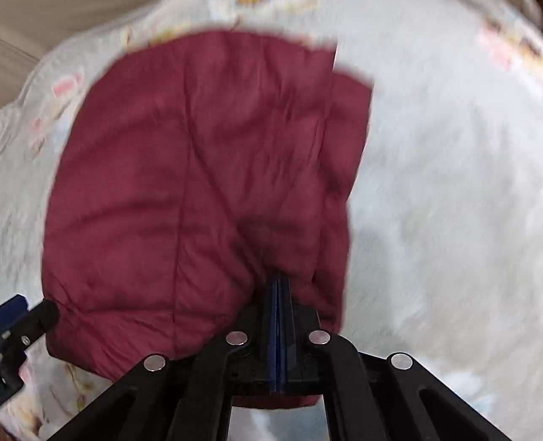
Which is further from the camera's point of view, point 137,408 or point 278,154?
point 278,154

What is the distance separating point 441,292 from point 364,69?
0.775 ft

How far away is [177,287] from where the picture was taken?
0.131 metres

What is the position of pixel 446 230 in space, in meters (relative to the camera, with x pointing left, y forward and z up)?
(-0.130, 0.165, -0.008)

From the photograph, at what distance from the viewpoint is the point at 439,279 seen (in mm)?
155

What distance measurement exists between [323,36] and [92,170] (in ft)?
1.012

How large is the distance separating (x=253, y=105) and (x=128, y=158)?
8.6cm

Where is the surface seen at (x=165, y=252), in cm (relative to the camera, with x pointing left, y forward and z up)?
(5.8, 13.5, -1.7)

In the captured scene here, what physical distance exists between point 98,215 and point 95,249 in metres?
0.021

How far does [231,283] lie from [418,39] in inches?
14.24

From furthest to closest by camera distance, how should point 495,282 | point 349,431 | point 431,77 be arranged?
point 431,77 > point 495,282 > point 349,431

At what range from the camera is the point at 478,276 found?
14.6cm

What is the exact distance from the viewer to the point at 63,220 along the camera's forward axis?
145mm

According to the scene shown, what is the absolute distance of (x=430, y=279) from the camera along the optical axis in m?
0.157

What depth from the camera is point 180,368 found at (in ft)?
0.218

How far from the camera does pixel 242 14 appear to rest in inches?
12.33

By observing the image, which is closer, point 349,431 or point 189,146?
point 349,431

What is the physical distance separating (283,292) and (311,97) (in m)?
0.119

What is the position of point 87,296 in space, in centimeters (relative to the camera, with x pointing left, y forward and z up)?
(12.1, 13.5, -4.9)

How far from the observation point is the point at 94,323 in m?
0.131

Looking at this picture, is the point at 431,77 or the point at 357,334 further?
the point at 431,77

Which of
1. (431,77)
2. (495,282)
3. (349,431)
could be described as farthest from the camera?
(431,77)

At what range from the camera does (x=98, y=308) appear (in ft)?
0.441
